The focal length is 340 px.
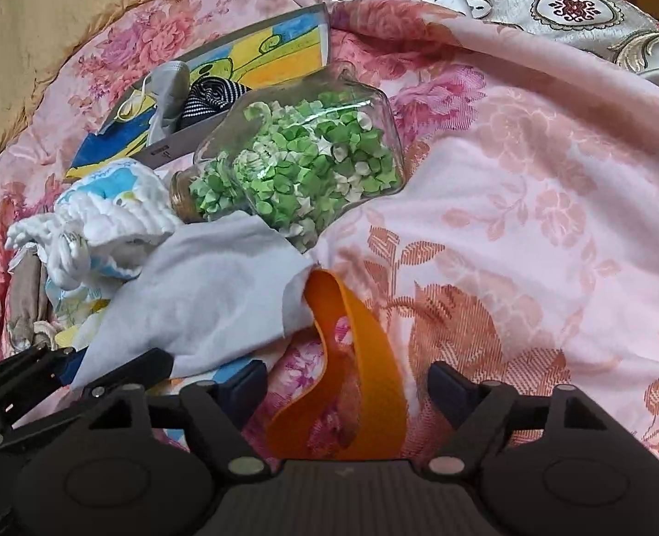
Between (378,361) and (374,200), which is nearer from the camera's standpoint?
(378,361)

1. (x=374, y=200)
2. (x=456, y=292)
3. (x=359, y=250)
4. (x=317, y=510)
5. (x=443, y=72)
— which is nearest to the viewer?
(x=317, y=510)

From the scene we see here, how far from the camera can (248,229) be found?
0.196m

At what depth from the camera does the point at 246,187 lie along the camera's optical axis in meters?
0.206

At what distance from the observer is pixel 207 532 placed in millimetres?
35

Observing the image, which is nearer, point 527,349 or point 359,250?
point 527,349

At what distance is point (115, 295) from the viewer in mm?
183

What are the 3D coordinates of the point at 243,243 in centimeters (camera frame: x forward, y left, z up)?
(19.6, 5.0, 1.4)

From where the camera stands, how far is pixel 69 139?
42.8 cm

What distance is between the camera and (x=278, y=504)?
43 millimetres

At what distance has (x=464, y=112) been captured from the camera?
19.8 centimetres

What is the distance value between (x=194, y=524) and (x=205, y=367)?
141 mm

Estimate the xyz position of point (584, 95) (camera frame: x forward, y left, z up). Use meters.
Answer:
(0.149, -0.157, 0.111)

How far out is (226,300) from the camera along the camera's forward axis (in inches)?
7.31

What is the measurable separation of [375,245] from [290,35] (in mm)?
391

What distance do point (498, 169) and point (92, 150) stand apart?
0.486m

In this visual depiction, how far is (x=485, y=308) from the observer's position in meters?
0.143

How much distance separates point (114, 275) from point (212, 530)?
0.191m

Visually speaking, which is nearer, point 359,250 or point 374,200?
point 359,250

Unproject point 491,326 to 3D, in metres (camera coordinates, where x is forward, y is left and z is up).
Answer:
(0.141, -0.073, -0.026)

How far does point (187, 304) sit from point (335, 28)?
0.396 meters

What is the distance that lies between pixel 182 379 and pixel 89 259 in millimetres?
85

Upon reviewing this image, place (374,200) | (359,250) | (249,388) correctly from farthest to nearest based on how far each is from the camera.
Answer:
(374,200)
(359,250)
(249,388)
